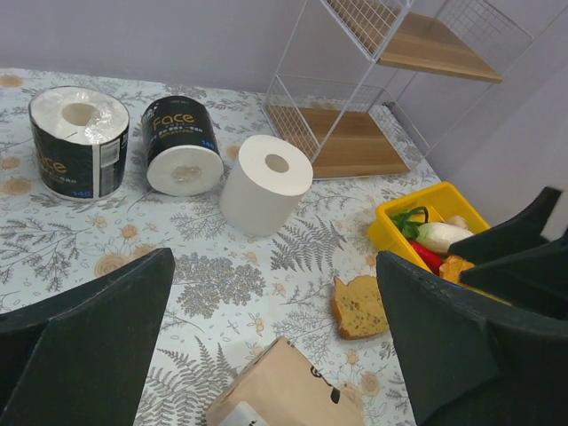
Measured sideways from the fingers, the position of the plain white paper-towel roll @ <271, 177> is 0.8 cm left.
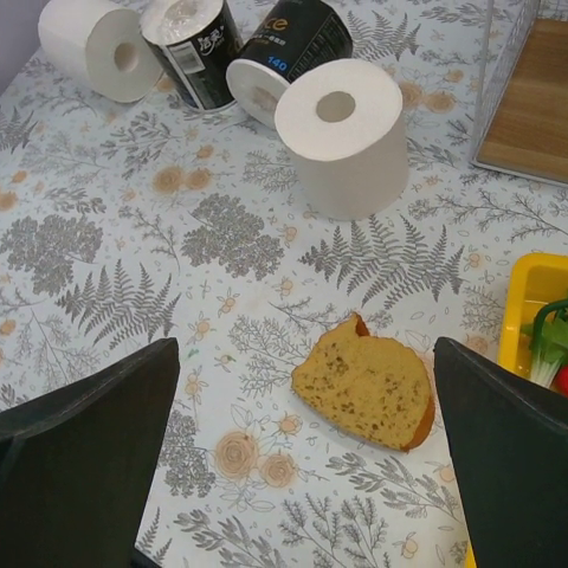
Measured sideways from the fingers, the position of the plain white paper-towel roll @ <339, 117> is 2.6 cm right.
